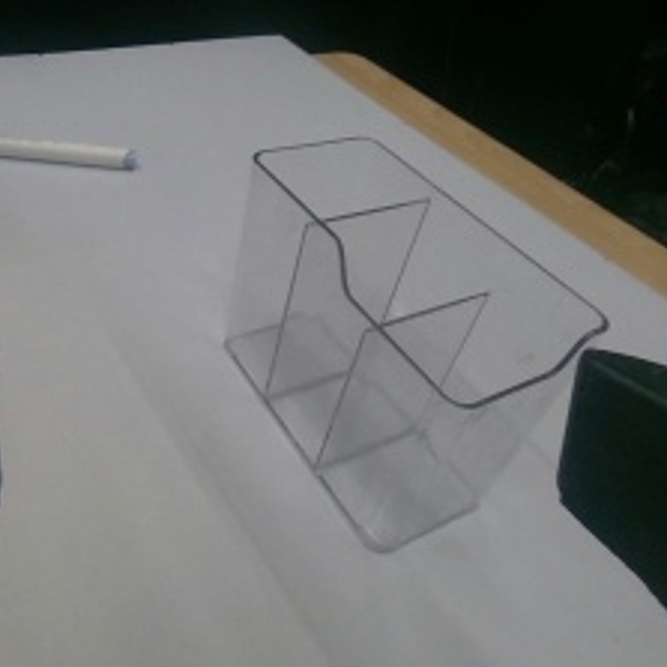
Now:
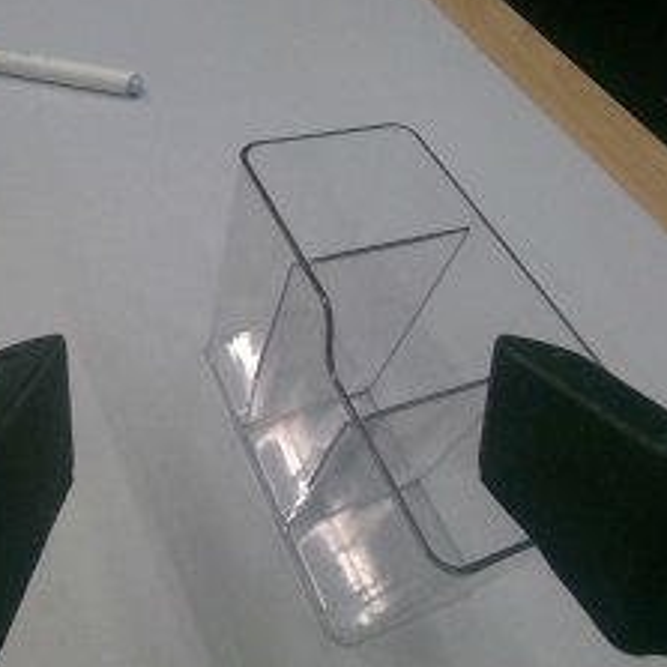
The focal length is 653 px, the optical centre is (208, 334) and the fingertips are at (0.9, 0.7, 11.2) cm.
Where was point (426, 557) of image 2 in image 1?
[445, 404]
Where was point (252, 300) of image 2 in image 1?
[269, 277]
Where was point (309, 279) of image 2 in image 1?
[323, 229]
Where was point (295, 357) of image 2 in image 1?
[313, 305]
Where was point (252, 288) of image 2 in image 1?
[268, 266]
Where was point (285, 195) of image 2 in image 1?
[293, 181]
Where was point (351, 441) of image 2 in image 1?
[373, 341]
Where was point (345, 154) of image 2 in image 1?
[329, 156]
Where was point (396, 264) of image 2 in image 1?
[383, 223]
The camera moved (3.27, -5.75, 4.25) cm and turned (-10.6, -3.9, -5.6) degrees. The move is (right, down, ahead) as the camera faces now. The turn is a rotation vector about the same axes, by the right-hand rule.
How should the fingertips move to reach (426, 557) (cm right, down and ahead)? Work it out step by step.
In image 1: (445, 404)
Lens distortion: small
Corrected for the turn = (445, 404) rotated by (10.6, 3.9, 5.6) degrees = (493, 309)
Parallax in y = 309 - 557 = -248 px
Pixels from centre = 309 - 334 = -25 px
Depth = (focal length * move down - pixels from centre * move ahead) / parallax = (653 * (-5.75) - (-25) * 4.25) / (-248) = (-3754.75 - (-106.25)) / (-248) = -3648.5 / (-248) = 14.7 cm
Right of the camera = (x - centre x) * depth / focal length = (426 - 208) * 14.7 / 653 = 4.9 cm
Down from the camera = (y - centre y) * depth / focal length = (557 - 334) * 14.7 / 653 = 5.0 cm
From the fingertips = (right, down, depth) - fingertips = (4.9, 5.0, 14.7) - (0.9, 0.7, 11.2) = (4.0, 4.3, 3.5) cm
Between the fingers? no
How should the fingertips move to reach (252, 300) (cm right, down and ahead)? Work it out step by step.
In image 1: (269, 277)
Lens distortion: small
Corrected for the turn = (269, 277) rotated by (10.6, 3.9, 5.6) degrees = (329, 160)
Parallax in y = 160 - 300 = -140 px
Pixels from centre = 160 - 334 = -174 px
Depth = (focal length * move down - pixels from centre * move ahead) / parallax = (653 * (-5.75) - (-174) * 4.25) / (-140) = (-3754.75 - (-739.5)) / (-140) = -3015.25 / (-140) = 21.5 cm
Right of the camera = (x - centre x) * depth / focal length = (252 - 208) * 21.5 / 653 = 1.4 cm
Down from the camera = (y - centre y) * depth / focal length = (300 - 334) * 21.5 / 653 = -1.1 cm
From the fingertips = (right, down, depth) - fingertips = (1.4, -1.1, 21.5) - (0.9, 0.7, 11.2) = (0.5, -1.8, 10.3) cm
Between the fingers? no
